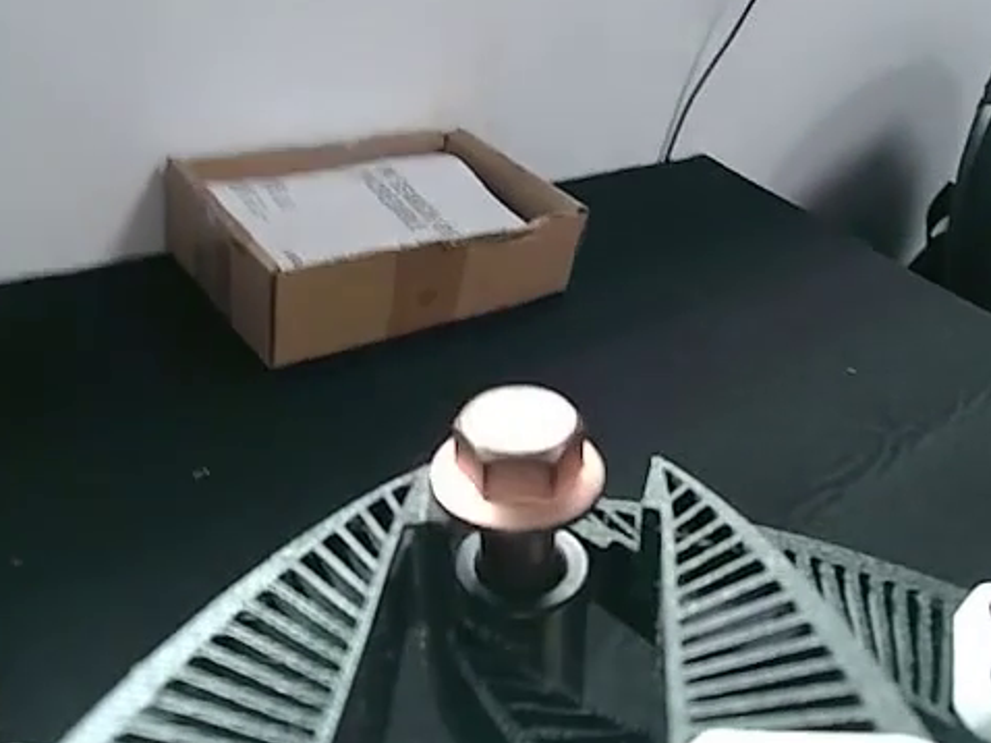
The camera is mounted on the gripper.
Does the cardboard box at 318,310 fit in 30 cm of space side to side? Answer yes or no.
=> Yes.
